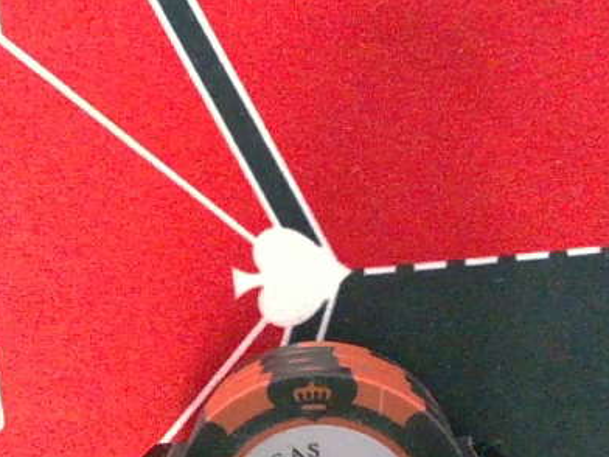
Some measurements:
Are the camera and the surface at [167, 162] separated by more than 22 centimeters? Reply YES or NO. NO
In three-dimensional space, how far apart are the surface at [235, 210] and the surface at [208, 350], in centimeters? 2.3 centimeters
Where along the depth axis is the surface at [235, 210], counting from the camera, in centimeters? 9.4 centimeters
how far away is the surface at [208, 350] from the camera in this shot
Measure in centimeters. 9.6 centimeters
From this vantage point, how far off is the surface at [359, 383], in centimeters? 7.7 centimeters
Is the separation between the surface at [560, 263] and the camera under 6 centimeters? Reply YES or NO. NO
Please tell me the depth of the surface at [358, 237] as seen from the camera. Measure in centimeters. 9.3 centimeters
Checking: how far is the surface at [544, 373] from my camera right now, in centimeters? 9.2 centimeters
